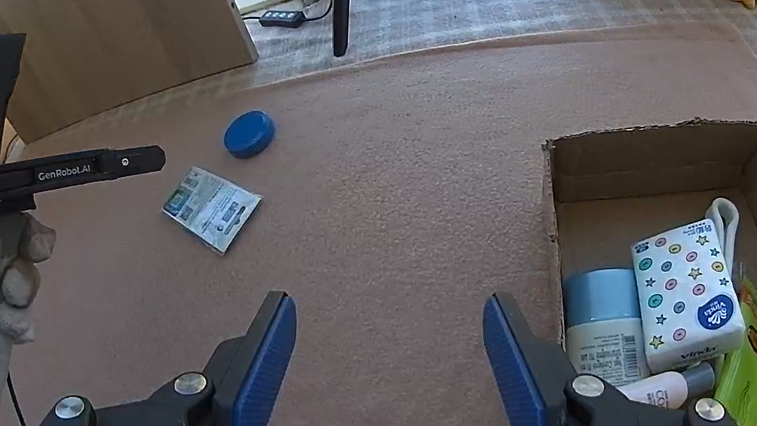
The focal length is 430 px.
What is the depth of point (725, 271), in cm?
16.7
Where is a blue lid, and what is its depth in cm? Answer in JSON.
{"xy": [247, 136], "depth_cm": 38.3}
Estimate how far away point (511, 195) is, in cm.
29.2
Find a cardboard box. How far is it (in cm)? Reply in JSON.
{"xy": [623, 186], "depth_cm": 25.3}
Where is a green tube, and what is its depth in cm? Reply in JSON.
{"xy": [735, 375], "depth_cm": 15.1}
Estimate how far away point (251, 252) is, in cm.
32.5
